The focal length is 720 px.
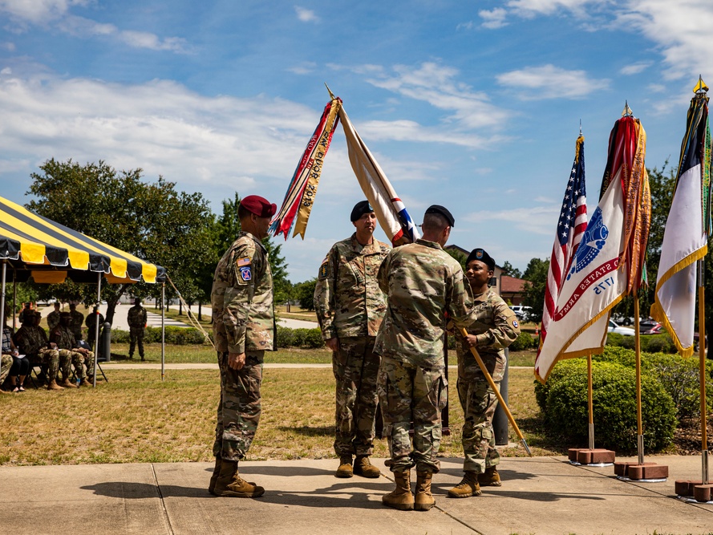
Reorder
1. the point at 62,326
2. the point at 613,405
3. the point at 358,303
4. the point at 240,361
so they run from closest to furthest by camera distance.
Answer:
1. the point at 240,361
2. the point at 358,303
3. the point at 613,405
4. the point at 62,326

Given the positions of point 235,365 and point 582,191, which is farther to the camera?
point 582,191

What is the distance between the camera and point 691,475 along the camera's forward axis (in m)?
6.81

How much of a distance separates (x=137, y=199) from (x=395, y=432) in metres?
24.5

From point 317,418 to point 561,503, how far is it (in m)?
5.05

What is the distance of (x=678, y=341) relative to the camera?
6.11 meters

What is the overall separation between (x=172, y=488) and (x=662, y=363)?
723cm

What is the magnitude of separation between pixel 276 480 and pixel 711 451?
516 cm

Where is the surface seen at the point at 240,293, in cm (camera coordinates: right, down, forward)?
(-87, 20, 535)

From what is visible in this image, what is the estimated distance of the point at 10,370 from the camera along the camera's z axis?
1248cm

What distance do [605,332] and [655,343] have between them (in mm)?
26133

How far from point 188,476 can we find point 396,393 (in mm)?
2116

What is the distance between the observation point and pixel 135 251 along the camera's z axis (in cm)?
2692

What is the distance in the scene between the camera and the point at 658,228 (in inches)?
1069

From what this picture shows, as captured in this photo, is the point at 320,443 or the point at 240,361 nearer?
the point at 240,361

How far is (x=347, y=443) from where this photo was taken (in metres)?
6.28

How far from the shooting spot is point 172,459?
22.8ft

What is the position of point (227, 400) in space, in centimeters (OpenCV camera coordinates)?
(-97, 100, 539)

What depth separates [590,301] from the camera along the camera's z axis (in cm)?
672

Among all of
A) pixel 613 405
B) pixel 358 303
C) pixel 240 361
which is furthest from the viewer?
pixel 613 405

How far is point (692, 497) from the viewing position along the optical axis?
5.78m

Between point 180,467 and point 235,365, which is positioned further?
point 180,467

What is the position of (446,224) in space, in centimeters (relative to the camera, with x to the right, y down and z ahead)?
(68, -32, 544)
